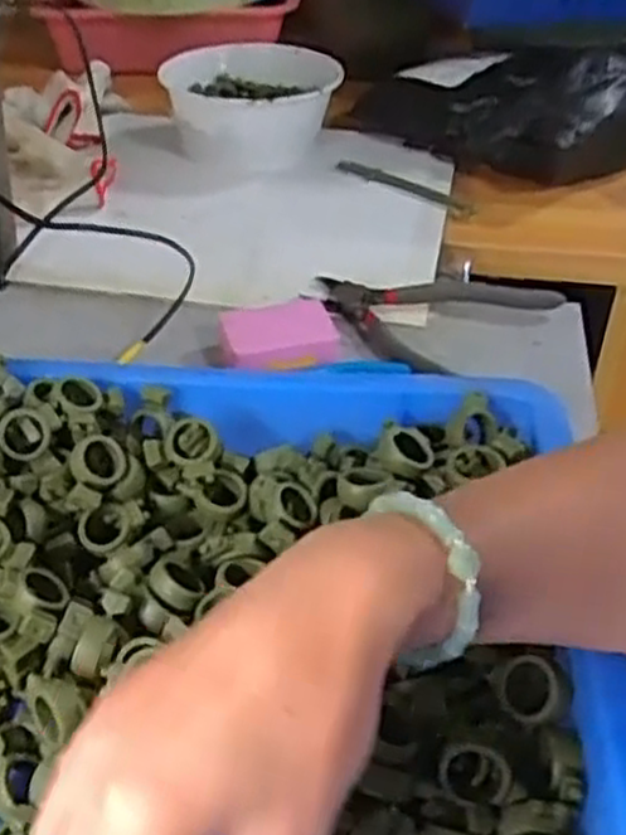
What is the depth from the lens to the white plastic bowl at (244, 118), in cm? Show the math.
Opposite edges: (158, 79), (344, 79)
Actual size across the view ~ 18.3 cm
Apparent size = 344 - 158 = 186 px
Focal length ~ 950 px
Distance from the camera = focal length * actual size / apparent size = 950 * 18.3 / 186 = 93.5 cm
